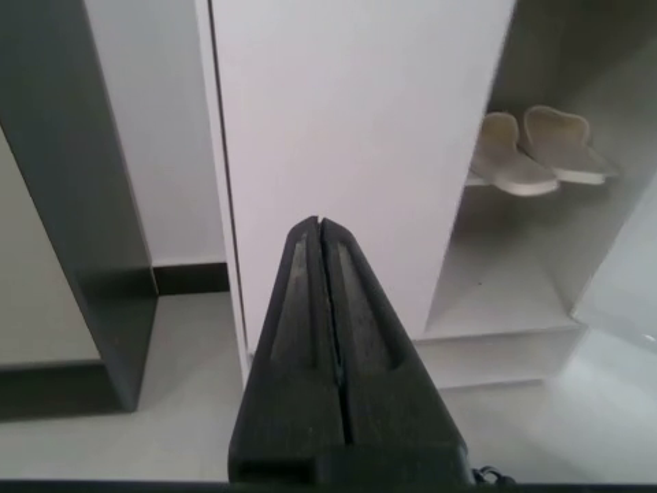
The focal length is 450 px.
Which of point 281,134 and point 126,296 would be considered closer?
point 281,134

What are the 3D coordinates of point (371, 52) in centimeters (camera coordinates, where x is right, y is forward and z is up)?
(3.4, 37.2, 15.6)

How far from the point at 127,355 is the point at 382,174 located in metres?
0.448

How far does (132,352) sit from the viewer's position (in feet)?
2.145

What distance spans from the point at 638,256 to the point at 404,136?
1.114 ft

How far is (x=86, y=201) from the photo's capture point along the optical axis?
1.669ft

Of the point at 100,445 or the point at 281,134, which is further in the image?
the point at 100,445

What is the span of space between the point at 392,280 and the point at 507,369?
30.0 centimetres

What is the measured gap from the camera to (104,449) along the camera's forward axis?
612 millimetres

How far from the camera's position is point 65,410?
62.4 centimetres

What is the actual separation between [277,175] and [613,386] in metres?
0.651

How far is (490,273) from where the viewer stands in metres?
0.716

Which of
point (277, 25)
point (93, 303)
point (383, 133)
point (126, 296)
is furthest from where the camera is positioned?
point (126, 296)

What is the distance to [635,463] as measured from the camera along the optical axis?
66.9 centimetres

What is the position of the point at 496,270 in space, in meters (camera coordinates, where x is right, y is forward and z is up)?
(0.254, 0.721, -0.037)

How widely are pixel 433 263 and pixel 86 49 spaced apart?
491 mm

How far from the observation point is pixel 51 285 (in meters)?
0.462

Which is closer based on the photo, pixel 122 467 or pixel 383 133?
pixel 383 133

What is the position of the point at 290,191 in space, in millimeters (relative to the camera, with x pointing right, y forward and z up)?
(-37, 440, 54)

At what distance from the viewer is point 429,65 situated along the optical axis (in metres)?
0.390

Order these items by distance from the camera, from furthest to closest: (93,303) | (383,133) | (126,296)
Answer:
1. (126,296)
2. (93,303)
3. (383,133)

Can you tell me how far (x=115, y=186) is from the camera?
61.6 centimetres

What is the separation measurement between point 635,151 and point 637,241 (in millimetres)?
102
